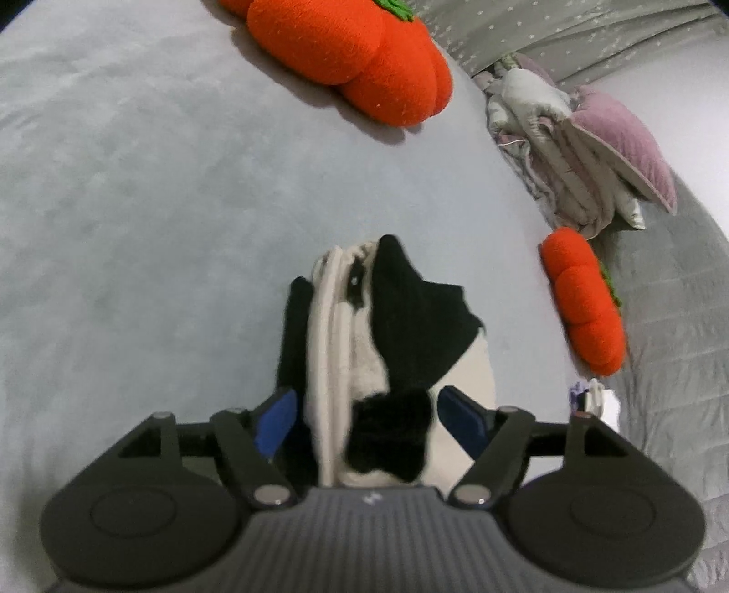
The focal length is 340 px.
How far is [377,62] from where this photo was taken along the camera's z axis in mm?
276

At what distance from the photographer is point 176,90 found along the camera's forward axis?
0.584 ft

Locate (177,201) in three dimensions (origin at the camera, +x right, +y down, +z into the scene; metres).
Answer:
(-0.114, -0.066, 0.167)

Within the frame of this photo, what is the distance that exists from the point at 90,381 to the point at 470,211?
49.6 cm

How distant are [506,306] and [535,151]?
663 mm

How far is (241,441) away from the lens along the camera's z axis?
78 millimetres

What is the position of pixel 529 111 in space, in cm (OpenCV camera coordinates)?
(43.3, -56.2, 74.4)

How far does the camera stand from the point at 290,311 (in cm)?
20.2

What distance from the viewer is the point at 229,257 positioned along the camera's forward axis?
7.27 inches

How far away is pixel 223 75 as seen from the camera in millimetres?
214

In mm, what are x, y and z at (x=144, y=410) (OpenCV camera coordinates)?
(-105, 43, 126)

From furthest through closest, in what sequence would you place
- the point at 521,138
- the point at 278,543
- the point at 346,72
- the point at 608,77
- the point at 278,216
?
the point at 608,77, the point at 521,138, the point at 346,72, the point at 278,216, the point at 278,543

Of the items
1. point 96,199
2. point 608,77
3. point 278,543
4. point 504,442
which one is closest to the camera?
point 278,543

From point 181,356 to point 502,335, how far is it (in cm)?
38.4

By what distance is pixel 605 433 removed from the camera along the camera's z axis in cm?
7.3

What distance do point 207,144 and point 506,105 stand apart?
105.2 cm

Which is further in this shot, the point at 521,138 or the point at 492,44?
the point at 492,44

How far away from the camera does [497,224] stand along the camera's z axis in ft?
1.848

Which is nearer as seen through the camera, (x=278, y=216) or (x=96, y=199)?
(x=96, y=199)

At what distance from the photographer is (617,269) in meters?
0.932

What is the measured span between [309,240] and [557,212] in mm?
1019

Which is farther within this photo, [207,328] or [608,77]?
[608,77]

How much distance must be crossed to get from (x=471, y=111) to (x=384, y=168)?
0.669m
